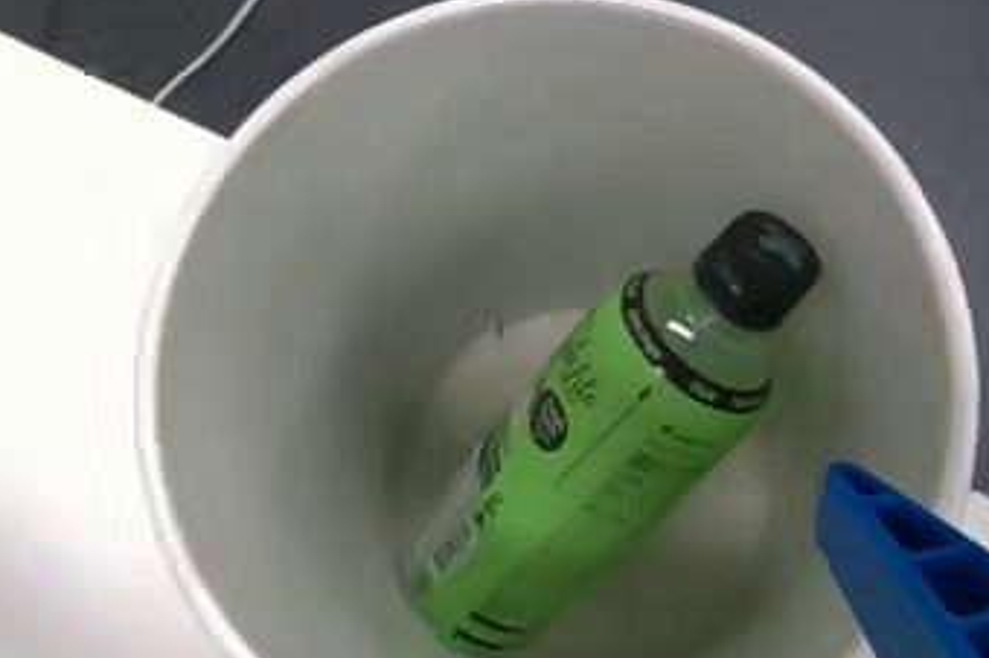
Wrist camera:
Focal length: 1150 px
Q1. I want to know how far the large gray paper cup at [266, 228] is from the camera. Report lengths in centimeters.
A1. 34.8cm

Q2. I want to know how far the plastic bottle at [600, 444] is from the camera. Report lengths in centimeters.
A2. 36.2cm

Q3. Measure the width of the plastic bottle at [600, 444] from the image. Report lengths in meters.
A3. 0.060m

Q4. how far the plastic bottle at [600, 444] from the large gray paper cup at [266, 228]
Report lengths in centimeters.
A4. 12.5cm

